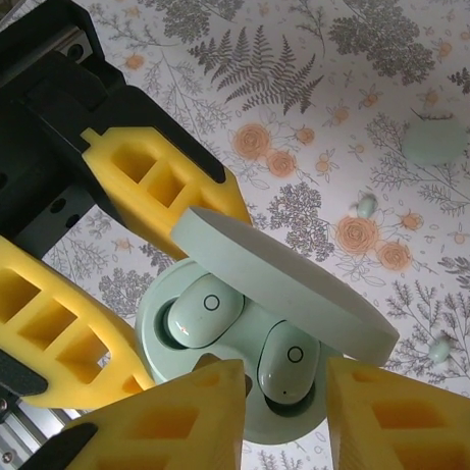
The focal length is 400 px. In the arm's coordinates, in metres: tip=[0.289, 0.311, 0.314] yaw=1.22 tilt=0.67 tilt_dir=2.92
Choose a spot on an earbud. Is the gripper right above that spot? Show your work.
Earbud: at (203, 312)
Spot straight below the gripper: (288, 372)
Gap right in the image ≈ -0.022 m
Gap up in the image ≈ 0.016 m
Image right, in the arm's axes = (cos(yaw), sin(yaw)) = (cos(1.22), sin(1.22)) = (0.344, 0.939)
Image up, in the arm's axes = (-sin(yaw), cos(yaw)) = (-0.939, 0.344)
Move = gap right × image right + gap up × image up = -0.022 × (0.344, 0.939) + 0.016 × (-0.939, 0.344) = (-0.023, -0.015) m
New position = tip + move = (0.289, 0.311) + (-0.023, -0.015) = (0.266, 0.296) m
Length of the move = √((-0.023)² + (-0.015)²) = 0.027 m
Lined up (within 0.02 m)? 0.027 ≥ 0.02, so no
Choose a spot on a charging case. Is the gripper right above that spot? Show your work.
Charging case: at (282, 285)
Spot straight below the gripper: (288, 372)
Gap right in the image ≈ 0.001 m
Gap up in the image ≈ 0.021 m
Image right, in the arm's axes = (cos(yaw), sin(yaw)) = (cos(1.22), sin(1.22)) = (0.344, 0.939)
Image up, in the arm's axes = (-sin(yaw), cos(yaw)) = (-0.939, 0.344)
Move = gap right × image right + gap up × image up = 0.001 × (0.344, 0.939) + 0.021 × (-0.939, 0.344) = (-0.019, 0.008) m
New position = tip + move = (0.289, 0.311) + (-0.019, 0.008) = (0.270, 0.319) m
Length of the move = √((-0.019)² + 0.008²) = 0.021 m
Lined up (within 0.02 m)? 0.021 ≥ 0.02, so no
